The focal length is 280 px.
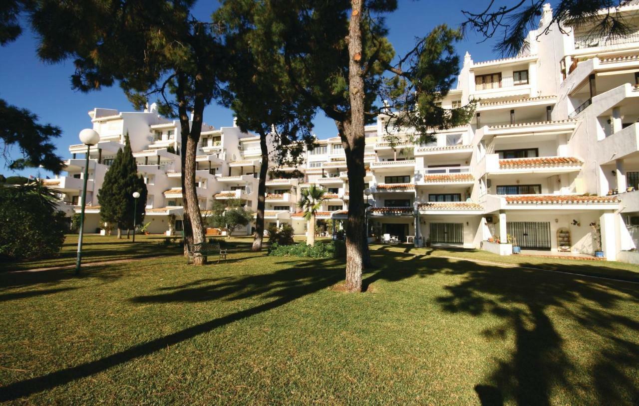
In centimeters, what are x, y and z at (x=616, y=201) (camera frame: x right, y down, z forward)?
(1554, -7, 1478)

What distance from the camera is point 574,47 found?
20.3 metres

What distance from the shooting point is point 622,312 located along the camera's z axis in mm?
5902

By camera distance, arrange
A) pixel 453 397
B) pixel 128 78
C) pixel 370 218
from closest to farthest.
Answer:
1. pixel 453 397
2. pixel 128 78
3. pixel 370 218

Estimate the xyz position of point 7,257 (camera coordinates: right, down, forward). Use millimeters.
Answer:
(-12102, 2099, 10938)

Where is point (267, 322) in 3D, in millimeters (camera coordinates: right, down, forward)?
(-895, 2050, 4840)

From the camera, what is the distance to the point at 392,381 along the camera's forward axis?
319cm

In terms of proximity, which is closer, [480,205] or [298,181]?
[480,205]

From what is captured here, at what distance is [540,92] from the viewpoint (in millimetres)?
22703

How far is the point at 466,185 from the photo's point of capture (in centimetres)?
2409

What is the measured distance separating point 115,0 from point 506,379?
40.5 ft

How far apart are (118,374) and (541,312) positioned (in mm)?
7313

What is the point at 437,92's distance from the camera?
1012cm

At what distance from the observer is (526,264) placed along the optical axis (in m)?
13.3

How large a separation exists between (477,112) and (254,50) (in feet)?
66.7

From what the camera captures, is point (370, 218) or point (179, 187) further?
point (179, 187)

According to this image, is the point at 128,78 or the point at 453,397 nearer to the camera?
the point at 453,397

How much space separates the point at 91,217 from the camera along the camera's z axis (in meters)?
34.8

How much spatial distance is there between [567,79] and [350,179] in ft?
71.3

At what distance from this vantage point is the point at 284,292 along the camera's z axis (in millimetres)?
7020

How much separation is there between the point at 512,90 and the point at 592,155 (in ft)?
31.6

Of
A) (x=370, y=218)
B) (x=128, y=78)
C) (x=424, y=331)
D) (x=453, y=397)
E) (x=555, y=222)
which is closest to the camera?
(x=453, y=397)

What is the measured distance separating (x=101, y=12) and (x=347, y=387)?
9.96 meters
